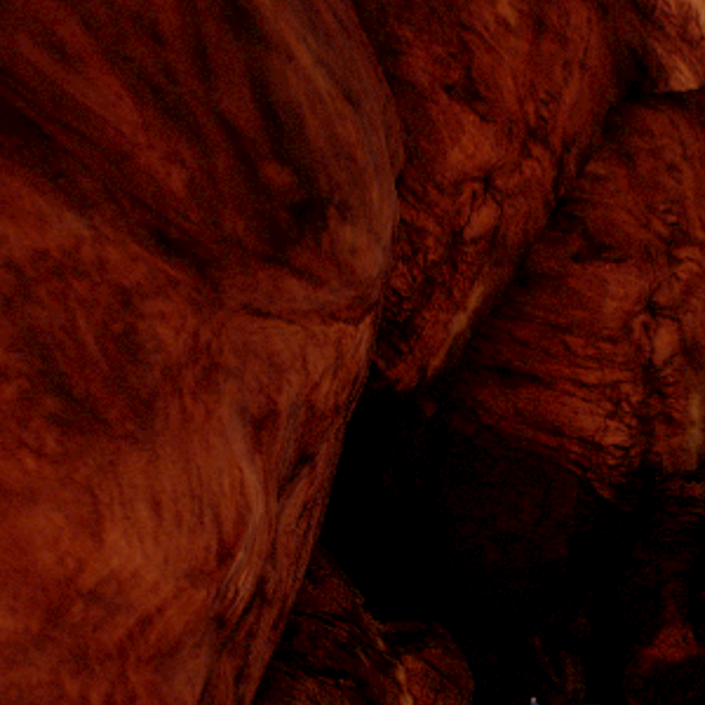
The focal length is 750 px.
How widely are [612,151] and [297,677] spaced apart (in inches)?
526

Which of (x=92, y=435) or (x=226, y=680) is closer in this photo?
(x=92, y=435)

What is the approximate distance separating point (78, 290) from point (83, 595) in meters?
3.11

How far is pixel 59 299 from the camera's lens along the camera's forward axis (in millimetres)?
8083

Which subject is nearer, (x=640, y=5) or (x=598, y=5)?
(x=598, y=5)

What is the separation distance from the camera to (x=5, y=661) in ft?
21.9

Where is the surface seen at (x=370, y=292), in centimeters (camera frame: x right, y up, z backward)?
(32, 85, -1227)

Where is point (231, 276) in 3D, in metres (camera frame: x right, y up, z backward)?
(-1.49, 0.87, -10.11)

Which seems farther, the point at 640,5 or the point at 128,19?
the point at 640,5

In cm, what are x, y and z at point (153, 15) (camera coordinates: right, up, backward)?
(-224, 377, -996)

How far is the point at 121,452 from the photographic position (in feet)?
25.5

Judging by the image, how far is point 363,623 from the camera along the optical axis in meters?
14.6

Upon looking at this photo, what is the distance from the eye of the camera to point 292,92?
11.3 m

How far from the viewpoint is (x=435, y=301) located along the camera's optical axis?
55.2 feet

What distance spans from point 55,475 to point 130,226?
3218mm

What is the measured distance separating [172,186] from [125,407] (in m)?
2.99

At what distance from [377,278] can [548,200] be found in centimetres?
684

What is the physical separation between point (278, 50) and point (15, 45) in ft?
11.2

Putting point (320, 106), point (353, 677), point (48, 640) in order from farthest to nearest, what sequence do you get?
point (353, 677) > point (320, 106) > point (48, 640)

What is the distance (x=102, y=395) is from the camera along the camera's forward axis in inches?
308

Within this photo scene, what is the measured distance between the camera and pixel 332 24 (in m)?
13.5

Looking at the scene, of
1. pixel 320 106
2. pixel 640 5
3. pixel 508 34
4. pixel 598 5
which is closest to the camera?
pixel 320 106

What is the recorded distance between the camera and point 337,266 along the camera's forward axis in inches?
451
